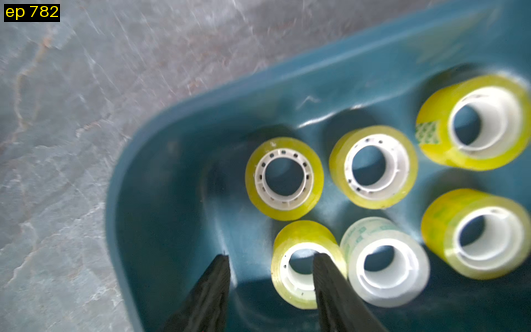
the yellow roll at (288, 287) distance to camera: 121 mm.
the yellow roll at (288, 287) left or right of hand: Right.
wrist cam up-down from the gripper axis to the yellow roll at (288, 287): Down: 36 mm.
